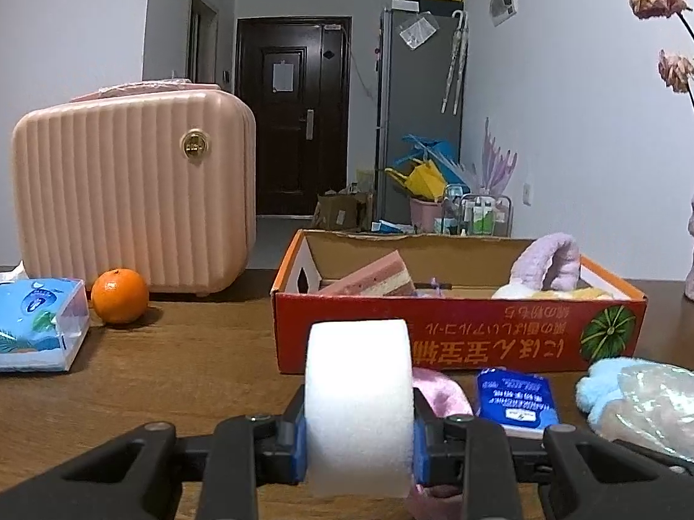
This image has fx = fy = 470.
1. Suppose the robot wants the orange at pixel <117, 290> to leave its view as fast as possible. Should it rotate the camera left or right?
right
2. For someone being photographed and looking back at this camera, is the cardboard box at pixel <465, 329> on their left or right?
left
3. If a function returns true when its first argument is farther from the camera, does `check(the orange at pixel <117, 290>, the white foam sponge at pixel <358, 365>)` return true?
yes
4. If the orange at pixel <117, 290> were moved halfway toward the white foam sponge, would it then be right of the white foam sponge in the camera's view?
no
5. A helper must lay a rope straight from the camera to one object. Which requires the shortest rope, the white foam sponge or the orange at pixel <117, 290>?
the white foam sponge
